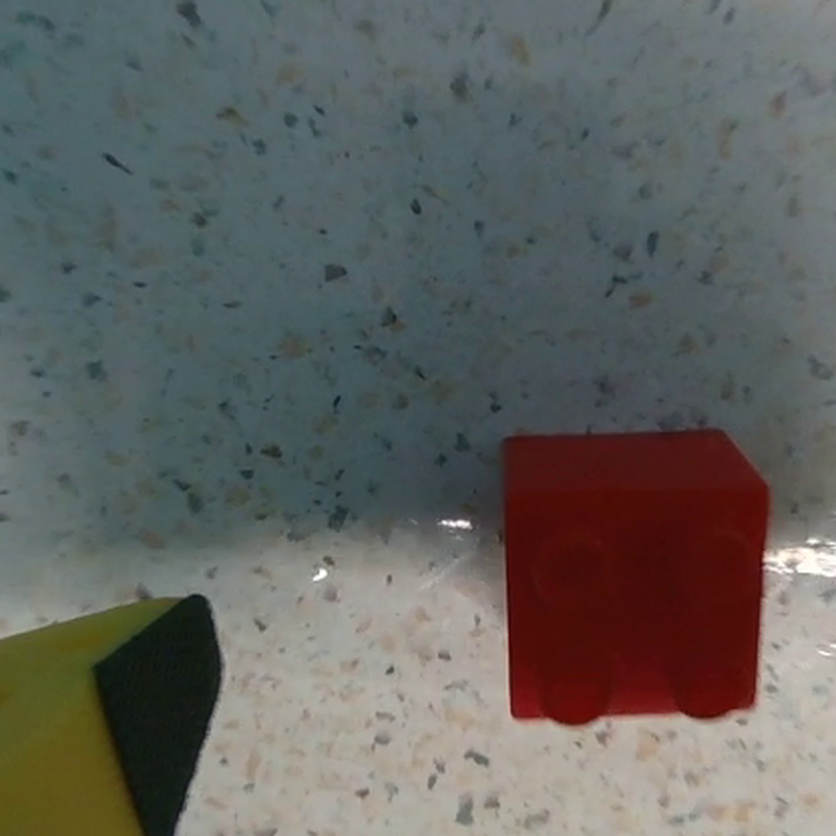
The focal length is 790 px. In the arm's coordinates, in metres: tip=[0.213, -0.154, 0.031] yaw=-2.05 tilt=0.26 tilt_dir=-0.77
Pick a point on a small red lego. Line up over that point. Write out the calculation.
Small red lego: pixel (636, 573)
Going straight down, the gripper lands at: (535, 641)
Error right in the picture ~ 0.011 m
Error up in the picture ~ 0.009 m
Picture right, in the arm's axes = (cos(yaw), sin(yaw)) = (cos(-2.05), sin(-2.05)) = (-0.461, -0.887)
Picture up, in the arm's axes = (-sin(yaw), cos(yaw)) = (0.887, -0.461)
Move = error right * picture right + error up * picture up = 0.011 * (-0.461, -0.887) + 0.009 * (0.887, -0.461) = (0.003, -0.014) m
Goal = tip + move = (0.213, -0.154) + (0.003, -0.014) = (0.216, -0.168) m
Distance to move = sqrt(0.003**2 + (-0.014)**2) = 0.014 m
Lined up before moving (within 0.02 m)? 0.014 < 0.02, so yes
